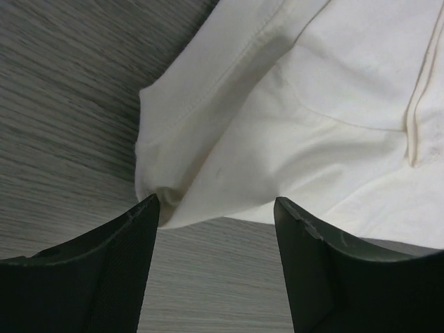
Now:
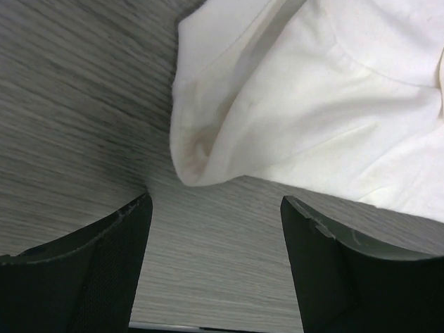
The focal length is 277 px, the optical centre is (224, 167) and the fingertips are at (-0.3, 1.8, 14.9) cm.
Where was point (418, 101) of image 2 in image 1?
[384, 144]
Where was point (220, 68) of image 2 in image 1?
[182, 129]
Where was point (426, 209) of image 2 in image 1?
[392, 234]
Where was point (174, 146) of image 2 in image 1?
[140, 195]
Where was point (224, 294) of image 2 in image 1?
[194, 313]
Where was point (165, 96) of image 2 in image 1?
[129, 151]
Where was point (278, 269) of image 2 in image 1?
[248, 290]
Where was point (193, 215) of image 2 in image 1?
[161, 250]
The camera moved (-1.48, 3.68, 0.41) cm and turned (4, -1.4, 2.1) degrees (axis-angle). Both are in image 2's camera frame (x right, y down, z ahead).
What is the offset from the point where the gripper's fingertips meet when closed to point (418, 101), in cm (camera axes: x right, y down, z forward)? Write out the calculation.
Same point in image 1: (384, 144)
Lens distortion: small
Corrected for the turn = (384, 144) rotated by (-4, 1.4, -2.1) degrees = (392, 157)
Parallax in y = 157 - 101 = 56 px
Pixels from centre = 157 - 167 = -10 px
Depth = (focal length · move down - pixels from centre · move ahead) / parallax = (277 · 3.68 - (-10) · 0.41) / 56 = (1019.36 - (-4.1)) / 56 = 1023.46 / 56 = 18.3 cm
Right of the camera ≈ 13.0 cm
Down from the camera ≈ -4.4 cm
From the fingertips = (right, down, depth) - fingertips = (13.0, -4.4, 18.3) - (-0.3, 1.8, 14.9) = (13.3, -6.2, 3.4) cm
If I closed now, would that point be between the fingertips? no
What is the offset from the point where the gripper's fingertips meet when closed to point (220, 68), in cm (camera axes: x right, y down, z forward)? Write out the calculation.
Same point in image 1: (182, 129)
Lens distortion: small
Corrected for the turn = (182, 129) rotated by (-4, 1.4, -2.1) degrees = (188, 150)
Parallax in y = 150 - 68 = 82 px
Pixels from centre = 150 - 167 = -17 px
Depth = (focal length · move down - pixels from centre · move ahead) / parallax = (277 · 3.68 - (-17) · 0.41) / 82 = (1019.36 - (-6.97)) / 82 = 1026.33 / 82 = 12.5 cm
Right of the camera = (x - centre x) · depth / focal length = (220 - 224) · 12.5 / 277 = -0.2 cm
Down from the camera = (y - centre y) · depth / focal length = (68 - 167) · 12.5 / 277 = -4.5 cm
From the fingertips = (right, down, depth) - fingertips = (-0.2, -4.5, 12.5) - (-0.3, 1.8, 14.9) = (0.1, -6.3, -2.4) cm
If I closed now, would that point be between the fingertips? no
